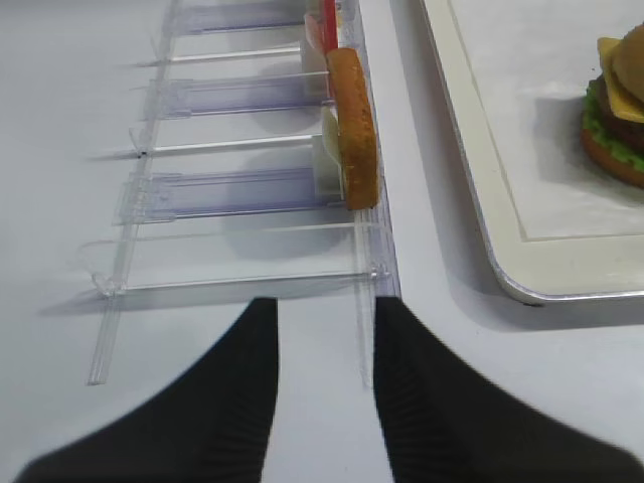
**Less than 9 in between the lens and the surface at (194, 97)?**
nope

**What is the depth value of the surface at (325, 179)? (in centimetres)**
34.0 cm

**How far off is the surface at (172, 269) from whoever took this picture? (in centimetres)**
35.4 cm

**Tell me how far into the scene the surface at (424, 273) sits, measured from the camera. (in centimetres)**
34.6 cm

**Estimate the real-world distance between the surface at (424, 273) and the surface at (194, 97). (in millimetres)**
266 mm

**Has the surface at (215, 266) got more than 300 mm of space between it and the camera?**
yep

